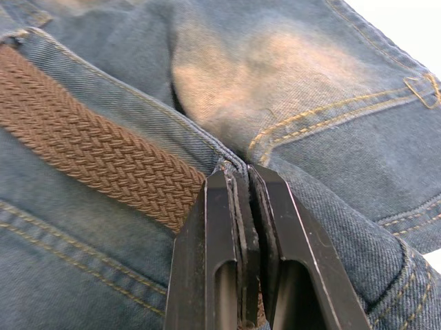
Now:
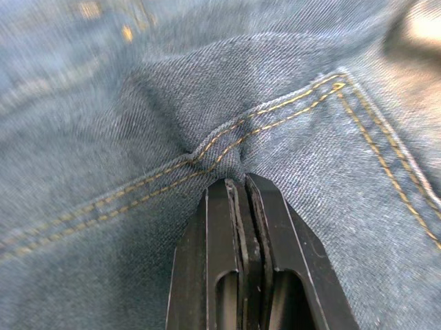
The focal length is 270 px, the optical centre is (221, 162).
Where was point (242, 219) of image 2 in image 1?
on the gripper
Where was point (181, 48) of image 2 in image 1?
out of view
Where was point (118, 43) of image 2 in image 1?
out of view
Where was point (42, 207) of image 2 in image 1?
out of view
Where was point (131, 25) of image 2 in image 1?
out of view
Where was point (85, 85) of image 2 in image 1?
out of view
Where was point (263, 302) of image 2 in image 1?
on the gripper
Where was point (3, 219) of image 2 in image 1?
out of view
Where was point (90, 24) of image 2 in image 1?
out of view
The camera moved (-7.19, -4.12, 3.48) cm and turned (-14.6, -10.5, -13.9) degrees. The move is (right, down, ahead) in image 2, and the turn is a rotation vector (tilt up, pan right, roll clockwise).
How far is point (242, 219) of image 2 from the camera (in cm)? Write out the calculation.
Match in image 1: it moves with the camera, so can't triangulate
Depth ≈ 6.9 cm
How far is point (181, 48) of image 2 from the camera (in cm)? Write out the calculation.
Match in image 1: out of view, so can't triangulate
Depth ≈ 10.3 cm
